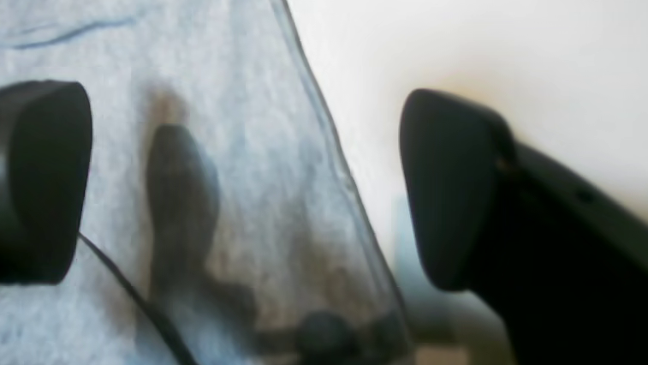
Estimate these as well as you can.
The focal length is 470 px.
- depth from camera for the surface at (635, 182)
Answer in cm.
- The surface at (635, 182) has a depth from the camera of 12.4 cm.
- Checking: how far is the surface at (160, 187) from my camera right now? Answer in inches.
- The camera is separated from the surface at (160, 187) by 5.8 in.
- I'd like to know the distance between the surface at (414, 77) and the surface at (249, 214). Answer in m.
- Straight-line distance, the surface at (414, 77) to the surface at (249, 214): 0.061 m.
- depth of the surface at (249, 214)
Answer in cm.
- The camera is separated from the surface at (249, 214) by 14.2 cm.
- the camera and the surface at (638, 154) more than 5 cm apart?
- yes
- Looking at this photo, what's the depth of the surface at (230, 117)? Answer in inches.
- The distance from the camera to the surface at (230, 117) is 5.5 in.
